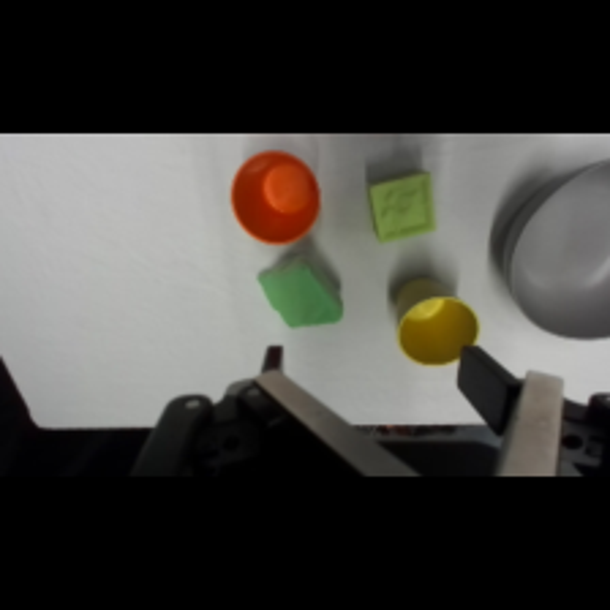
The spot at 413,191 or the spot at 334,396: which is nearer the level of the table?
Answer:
It's the spot at 334,396.
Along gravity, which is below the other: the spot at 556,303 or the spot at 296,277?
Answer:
The spot at 556,303 is lower.
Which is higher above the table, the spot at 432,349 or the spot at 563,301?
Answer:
The spot at 432,349 is higher.
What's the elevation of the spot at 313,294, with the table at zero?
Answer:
Its height is 5.3 cm.
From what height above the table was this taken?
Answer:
The camera is at 38.4 cm.
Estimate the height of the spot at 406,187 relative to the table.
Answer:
Its height is 4.9 cm.
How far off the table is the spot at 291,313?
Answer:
It's 3.4 cm up.
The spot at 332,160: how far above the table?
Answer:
It's 0.0 cm up.
